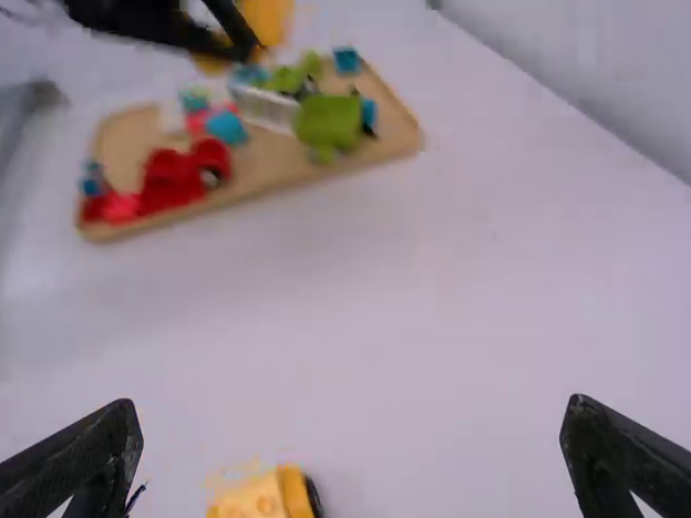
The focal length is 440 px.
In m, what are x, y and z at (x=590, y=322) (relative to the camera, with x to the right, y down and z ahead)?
(0.173, 0.045, 0.302)

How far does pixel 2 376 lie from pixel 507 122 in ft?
1.756

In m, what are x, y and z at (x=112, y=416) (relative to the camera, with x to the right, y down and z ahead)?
(-0.046, 0.031, 0.085)

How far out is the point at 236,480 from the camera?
0.861ft

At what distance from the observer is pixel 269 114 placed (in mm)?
533

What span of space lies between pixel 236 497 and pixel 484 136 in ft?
1.359

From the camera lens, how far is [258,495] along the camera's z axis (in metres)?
0.220

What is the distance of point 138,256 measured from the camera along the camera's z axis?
0.416m

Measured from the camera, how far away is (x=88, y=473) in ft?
0.254

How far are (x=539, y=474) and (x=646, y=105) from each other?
37.5 centimetres

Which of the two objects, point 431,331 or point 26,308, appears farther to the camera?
point 26,308

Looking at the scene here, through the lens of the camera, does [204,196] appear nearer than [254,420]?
No

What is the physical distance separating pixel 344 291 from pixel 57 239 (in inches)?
12.59

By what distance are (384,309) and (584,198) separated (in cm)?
21.3

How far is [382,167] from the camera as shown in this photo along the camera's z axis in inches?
18.06

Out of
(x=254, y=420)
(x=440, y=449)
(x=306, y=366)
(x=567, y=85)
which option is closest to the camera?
(x=440, y=449)

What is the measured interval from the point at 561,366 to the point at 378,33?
0.620m

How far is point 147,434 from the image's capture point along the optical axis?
29.1 centimetres

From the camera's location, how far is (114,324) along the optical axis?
0.361 metres

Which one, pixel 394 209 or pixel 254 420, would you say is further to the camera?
pixel 394 209

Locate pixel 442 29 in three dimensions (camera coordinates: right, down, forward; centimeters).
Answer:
(15.4, -36.6, 68.9)

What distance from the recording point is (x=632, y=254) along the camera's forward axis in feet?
1.109

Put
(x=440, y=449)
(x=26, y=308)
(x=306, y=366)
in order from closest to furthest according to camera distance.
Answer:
(x=440, y=449), (x=306, y=366), (x=26, y=308)
